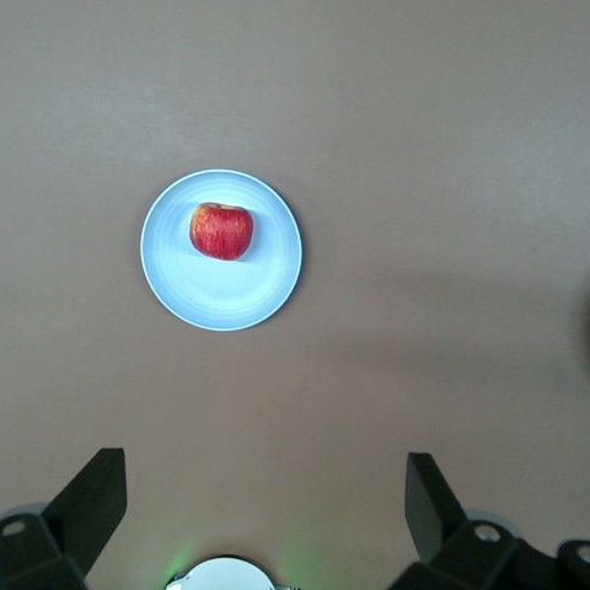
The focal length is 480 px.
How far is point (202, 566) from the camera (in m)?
0.695
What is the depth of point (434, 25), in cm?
54.9
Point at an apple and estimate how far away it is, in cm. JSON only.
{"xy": [220, 228], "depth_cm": 53.1}
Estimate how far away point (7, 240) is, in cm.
61.4
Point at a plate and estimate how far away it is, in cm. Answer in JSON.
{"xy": [214, 294], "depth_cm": 61.4}
